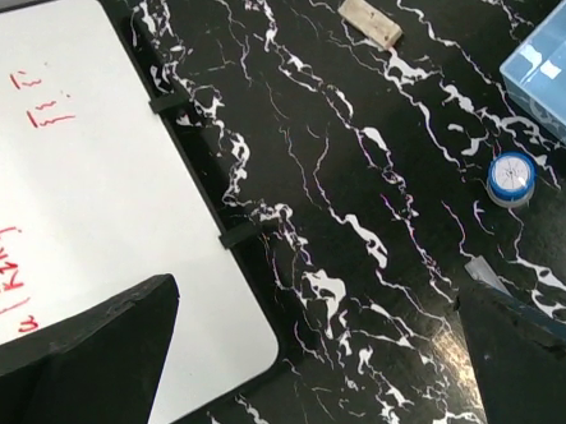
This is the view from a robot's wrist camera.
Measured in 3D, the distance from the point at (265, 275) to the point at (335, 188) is 3.9 inches.
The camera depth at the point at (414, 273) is 15.1 inches.
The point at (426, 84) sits 15.4 inches from the camera.
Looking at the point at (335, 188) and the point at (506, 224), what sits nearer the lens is the point at (506, 224).
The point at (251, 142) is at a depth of 18.0 inches.
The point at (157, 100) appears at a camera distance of 18.2 inches.
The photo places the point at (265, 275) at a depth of 17.3 inches.
